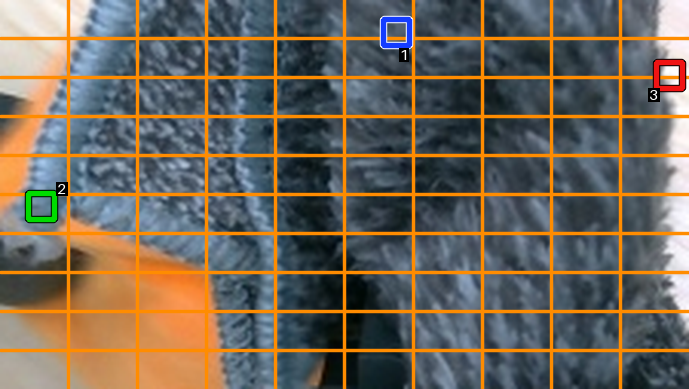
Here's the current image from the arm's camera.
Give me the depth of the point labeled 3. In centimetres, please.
21.9 centimeters
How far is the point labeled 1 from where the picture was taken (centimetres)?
7.1 centimeters
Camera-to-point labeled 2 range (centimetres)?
8.8 centimeters
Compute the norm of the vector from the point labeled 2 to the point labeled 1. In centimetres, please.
5.0 centimeters
